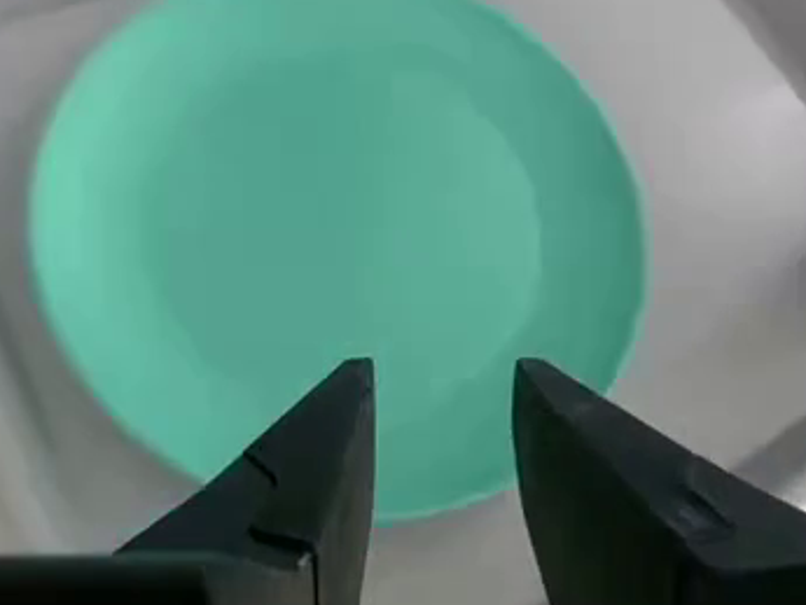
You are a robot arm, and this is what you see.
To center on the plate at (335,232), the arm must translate left.
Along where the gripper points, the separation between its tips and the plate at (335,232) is 8 inches.
